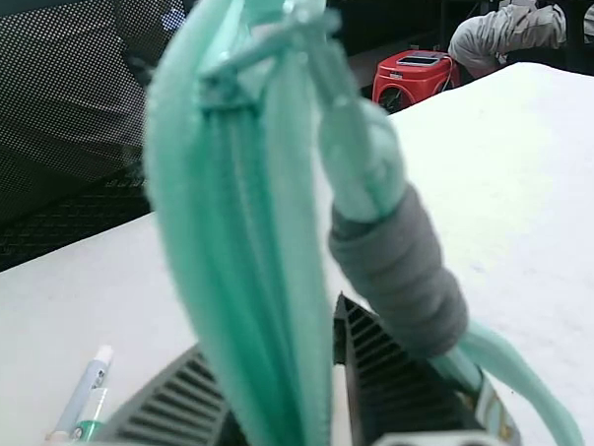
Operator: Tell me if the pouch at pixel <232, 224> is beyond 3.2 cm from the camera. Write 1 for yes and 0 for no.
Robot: 1
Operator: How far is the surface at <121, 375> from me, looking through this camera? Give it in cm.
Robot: about 28.2 cm
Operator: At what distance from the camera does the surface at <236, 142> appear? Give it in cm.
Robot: about 7.5 cm
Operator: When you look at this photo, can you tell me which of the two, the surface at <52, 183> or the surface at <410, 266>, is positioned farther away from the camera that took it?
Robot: the surface at <52, 183>
